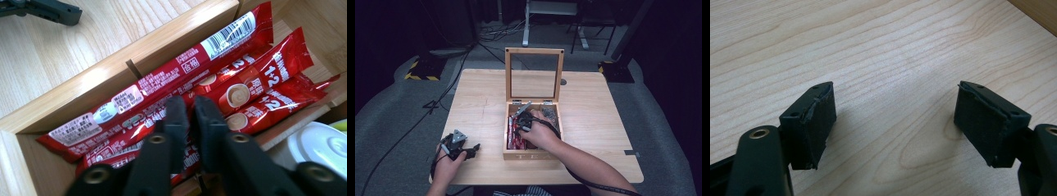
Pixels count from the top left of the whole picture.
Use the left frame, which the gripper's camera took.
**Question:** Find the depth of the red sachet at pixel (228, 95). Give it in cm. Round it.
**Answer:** Around 10 cm

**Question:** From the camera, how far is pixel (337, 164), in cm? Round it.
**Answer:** Around 7 cm

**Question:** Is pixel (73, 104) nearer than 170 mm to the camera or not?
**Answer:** Yes

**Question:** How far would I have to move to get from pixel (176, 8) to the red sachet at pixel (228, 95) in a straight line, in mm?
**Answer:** Around 127 mm

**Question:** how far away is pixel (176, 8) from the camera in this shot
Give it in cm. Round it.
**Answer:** Around 18 cm

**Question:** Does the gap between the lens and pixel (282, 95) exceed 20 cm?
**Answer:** No

